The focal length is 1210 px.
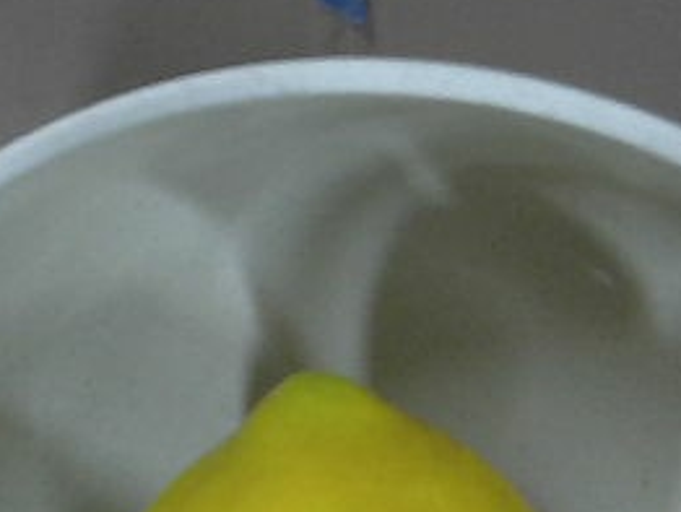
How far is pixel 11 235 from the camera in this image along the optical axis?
5.59 inches

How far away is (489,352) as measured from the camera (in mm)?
197

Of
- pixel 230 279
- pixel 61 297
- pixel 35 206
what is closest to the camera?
pixel 35 206

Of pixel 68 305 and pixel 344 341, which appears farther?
pixel 344 341

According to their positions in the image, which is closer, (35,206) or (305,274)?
(35,206)

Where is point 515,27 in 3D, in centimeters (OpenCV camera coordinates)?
(2.7, -3.5, 18.5)

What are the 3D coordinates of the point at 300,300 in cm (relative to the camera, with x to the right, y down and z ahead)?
(-0.7, 0.7, 19.7)

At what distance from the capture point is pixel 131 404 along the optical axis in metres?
0.193

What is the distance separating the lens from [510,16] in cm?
18.5

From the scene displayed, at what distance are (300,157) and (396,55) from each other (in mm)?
23

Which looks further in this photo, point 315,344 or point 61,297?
point 315,344

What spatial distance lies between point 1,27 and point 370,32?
0.059 m

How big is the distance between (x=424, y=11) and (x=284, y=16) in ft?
0.071

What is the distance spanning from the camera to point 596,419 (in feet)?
0.650

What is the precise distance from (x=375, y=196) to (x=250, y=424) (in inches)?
2.08

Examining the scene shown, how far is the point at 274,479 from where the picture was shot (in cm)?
13.9

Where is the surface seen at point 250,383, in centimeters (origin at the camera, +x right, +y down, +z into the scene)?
(-1.5, 2.1, 19.8)

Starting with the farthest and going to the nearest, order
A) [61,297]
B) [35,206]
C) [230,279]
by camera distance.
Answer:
[230,279]
[61,297]
[35,206]

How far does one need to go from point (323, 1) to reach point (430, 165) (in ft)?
0.099

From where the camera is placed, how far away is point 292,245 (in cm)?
19.3

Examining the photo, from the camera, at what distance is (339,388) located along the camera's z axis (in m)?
0.154

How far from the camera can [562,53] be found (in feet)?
0.610
